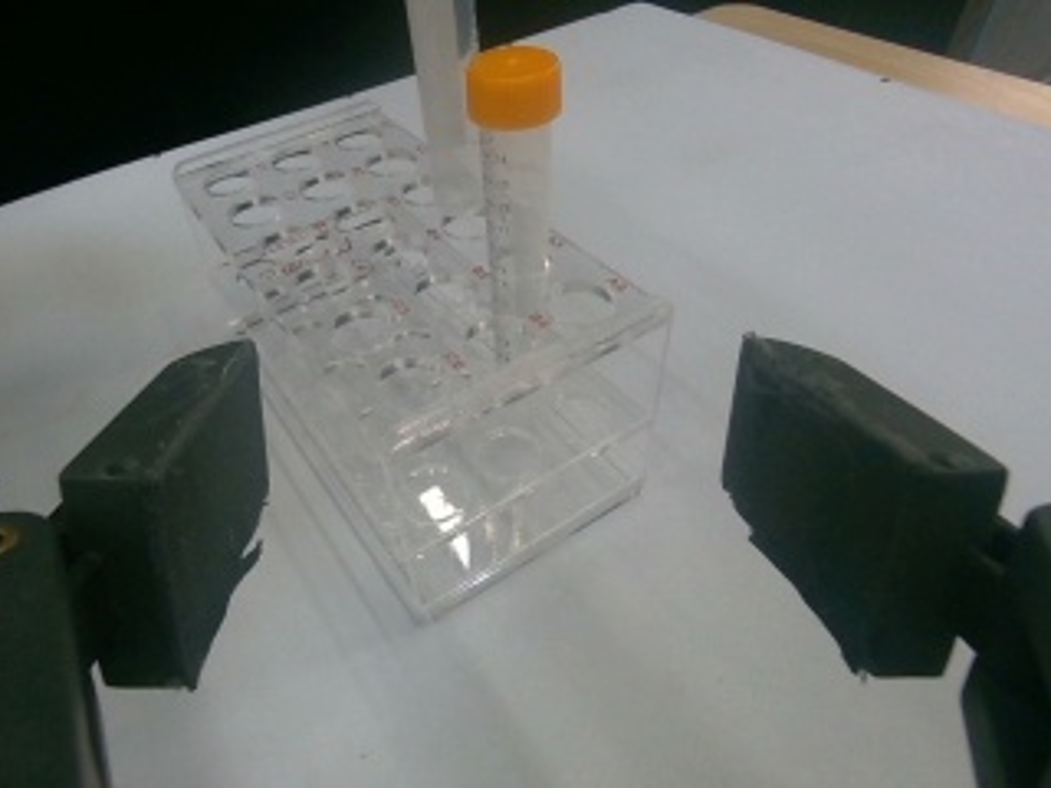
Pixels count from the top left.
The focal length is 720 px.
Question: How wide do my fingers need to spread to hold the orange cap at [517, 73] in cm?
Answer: 2.0 cm

